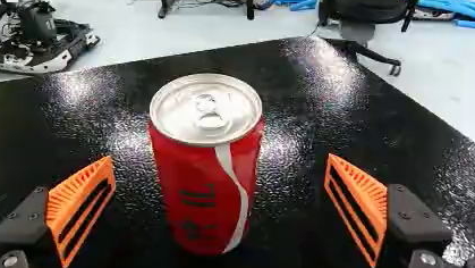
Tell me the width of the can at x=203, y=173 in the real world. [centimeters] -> 4.9
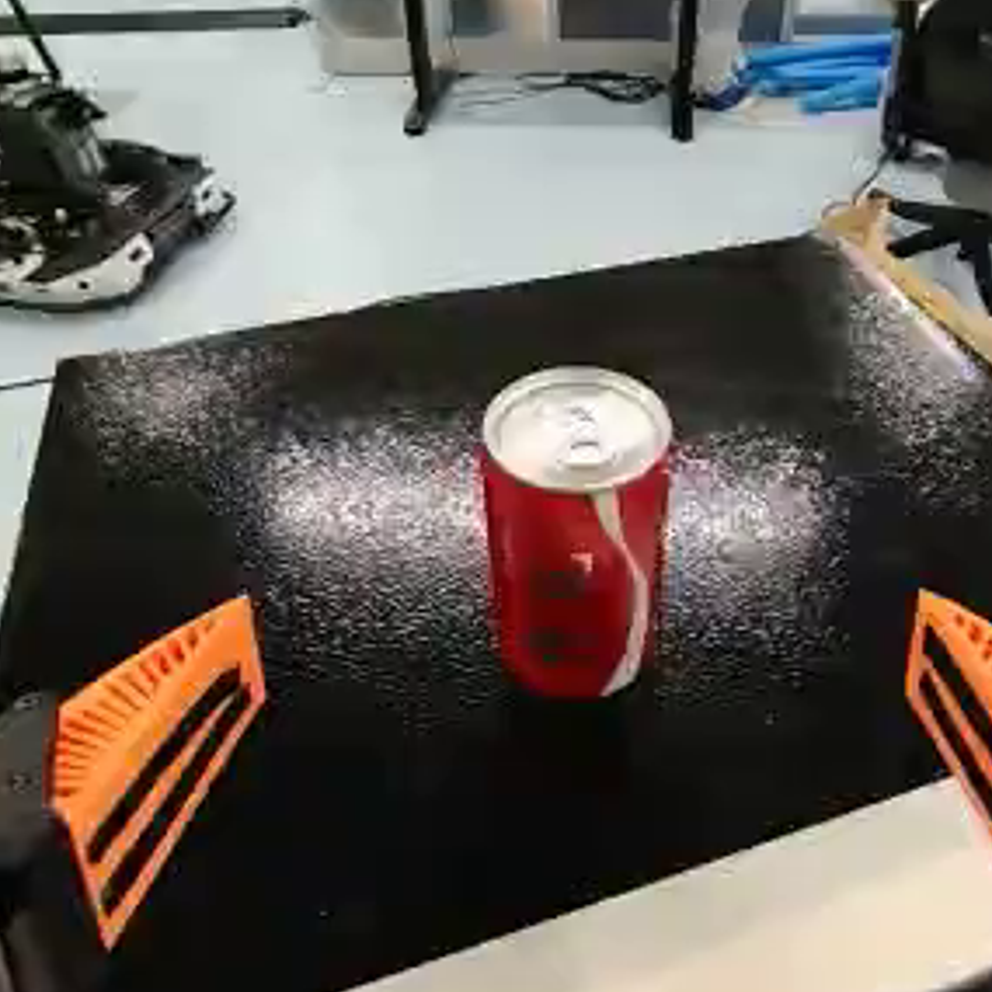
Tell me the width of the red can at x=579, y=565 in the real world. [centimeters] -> 5.3
